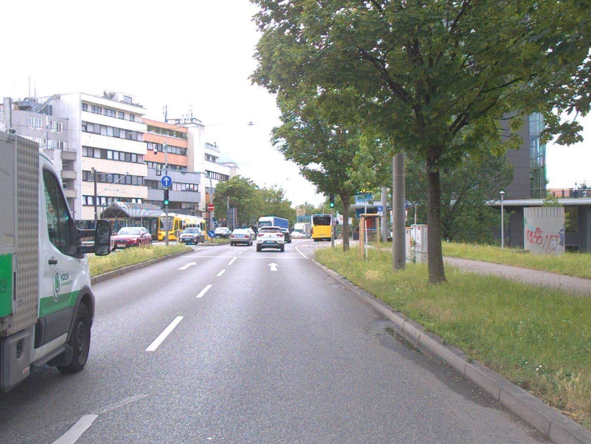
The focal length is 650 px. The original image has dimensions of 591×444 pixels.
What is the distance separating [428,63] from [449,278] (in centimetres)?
466

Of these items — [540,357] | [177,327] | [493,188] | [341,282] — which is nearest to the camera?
[540,357]

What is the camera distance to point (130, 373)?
669 centimetres

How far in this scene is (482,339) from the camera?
7.62m

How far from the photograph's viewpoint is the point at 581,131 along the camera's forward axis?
906cm

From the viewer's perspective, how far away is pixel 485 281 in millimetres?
13630

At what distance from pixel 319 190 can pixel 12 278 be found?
27.4 metres

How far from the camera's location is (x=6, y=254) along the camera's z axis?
15.1ft

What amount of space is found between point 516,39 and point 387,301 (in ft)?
19.9

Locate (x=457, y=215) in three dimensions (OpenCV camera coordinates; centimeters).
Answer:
(1228, -47, 4993)

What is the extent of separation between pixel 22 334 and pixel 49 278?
0.74m

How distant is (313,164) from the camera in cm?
3041

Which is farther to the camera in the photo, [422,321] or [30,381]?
[422,321]

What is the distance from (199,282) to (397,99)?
6913 mm

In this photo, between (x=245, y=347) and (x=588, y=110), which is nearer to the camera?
(x=245, y=347)

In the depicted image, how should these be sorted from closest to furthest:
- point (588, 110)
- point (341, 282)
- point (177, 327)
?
point (588, 110)
point (177, 327)
point (341, 282)

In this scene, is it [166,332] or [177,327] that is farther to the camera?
[177,327]

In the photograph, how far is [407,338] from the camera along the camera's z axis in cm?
967

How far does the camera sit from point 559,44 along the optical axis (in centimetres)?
732

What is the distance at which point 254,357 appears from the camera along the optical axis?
24.9ft

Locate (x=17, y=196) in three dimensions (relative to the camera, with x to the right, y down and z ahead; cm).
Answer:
(-213, -19, 495)

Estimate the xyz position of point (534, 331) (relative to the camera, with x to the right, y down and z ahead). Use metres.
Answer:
(2.77, 1.21, 7.68)

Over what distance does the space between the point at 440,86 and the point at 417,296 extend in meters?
3.91
